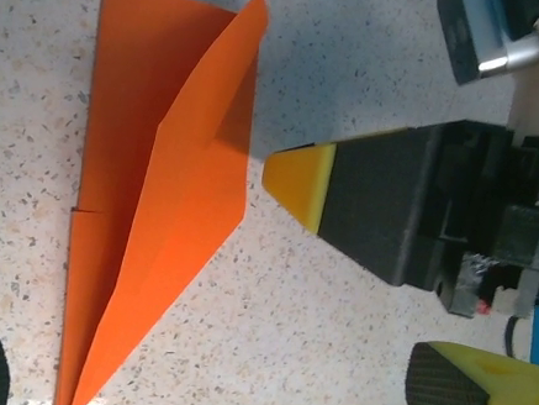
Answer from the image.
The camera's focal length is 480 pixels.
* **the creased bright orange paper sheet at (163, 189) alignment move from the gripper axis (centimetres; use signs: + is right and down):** (-1.9, 2.1)
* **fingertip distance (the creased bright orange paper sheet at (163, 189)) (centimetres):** 11.6
